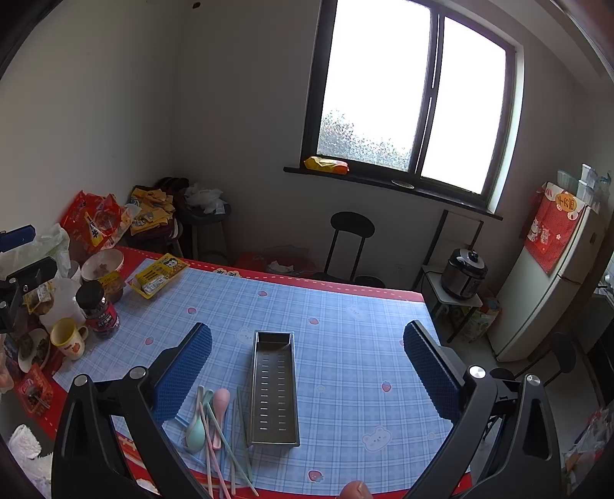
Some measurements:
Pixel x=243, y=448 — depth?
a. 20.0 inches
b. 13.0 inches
b
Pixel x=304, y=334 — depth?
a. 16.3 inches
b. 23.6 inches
b
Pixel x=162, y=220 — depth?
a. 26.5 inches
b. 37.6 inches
b
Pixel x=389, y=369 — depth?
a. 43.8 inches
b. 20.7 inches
b
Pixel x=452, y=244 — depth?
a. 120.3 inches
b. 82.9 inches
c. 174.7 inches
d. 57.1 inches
d
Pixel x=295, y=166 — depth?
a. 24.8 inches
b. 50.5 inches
b
